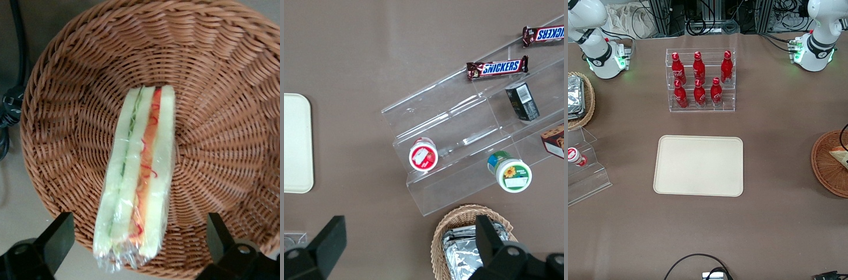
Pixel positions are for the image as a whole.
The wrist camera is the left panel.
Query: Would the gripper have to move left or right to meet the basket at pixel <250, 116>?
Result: Right, as far as I can tell.
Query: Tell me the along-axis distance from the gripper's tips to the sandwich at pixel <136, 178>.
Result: Around 2.1 centimeters forward.
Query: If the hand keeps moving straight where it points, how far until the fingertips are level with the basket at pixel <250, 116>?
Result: Approx. 7.9 centimeters.
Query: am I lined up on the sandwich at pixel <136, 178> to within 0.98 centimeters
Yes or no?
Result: no
